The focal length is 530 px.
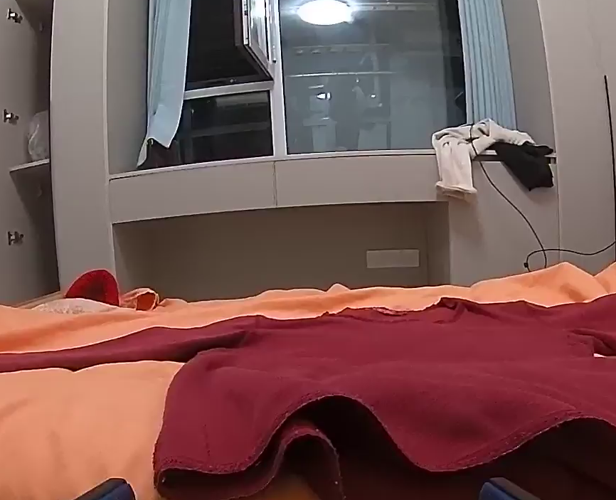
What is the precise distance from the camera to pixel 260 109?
273.9cm

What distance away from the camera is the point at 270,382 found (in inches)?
12.07

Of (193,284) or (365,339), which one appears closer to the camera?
(365,339)

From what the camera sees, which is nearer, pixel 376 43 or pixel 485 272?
pixel 485 272

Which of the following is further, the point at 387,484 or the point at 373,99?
the point at 373,99

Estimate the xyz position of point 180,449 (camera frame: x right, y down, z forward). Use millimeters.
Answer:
(-69, 105, 264)

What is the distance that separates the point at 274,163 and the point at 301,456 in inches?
72.01

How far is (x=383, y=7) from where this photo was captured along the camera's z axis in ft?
9.14

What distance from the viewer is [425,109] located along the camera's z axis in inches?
110.75

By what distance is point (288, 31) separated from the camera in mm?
2786

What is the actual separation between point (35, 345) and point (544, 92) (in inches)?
81.71

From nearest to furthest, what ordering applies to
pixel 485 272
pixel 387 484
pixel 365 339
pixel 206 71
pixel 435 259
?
pixel 387 484, pixel 365 339, pixel 485 272, pixel 435 259, pixel 206 71

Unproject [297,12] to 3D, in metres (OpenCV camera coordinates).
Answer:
(-0.056, -1.341, 2.778)

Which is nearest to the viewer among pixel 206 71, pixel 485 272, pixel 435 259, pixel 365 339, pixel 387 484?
pixel 387 484

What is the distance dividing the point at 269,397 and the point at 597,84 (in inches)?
86.43

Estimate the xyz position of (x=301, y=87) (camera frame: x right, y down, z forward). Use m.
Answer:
(-0.032, -0.883, 2.799)

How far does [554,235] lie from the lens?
1959mm

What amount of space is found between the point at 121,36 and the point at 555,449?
240.8 centimetres

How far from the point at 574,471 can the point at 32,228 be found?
8.214ft

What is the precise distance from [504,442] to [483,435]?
1.4cm

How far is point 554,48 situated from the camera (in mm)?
1934

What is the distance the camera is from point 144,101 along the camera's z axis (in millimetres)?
2418

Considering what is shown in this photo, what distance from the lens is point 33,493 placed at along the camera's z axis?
0.26m
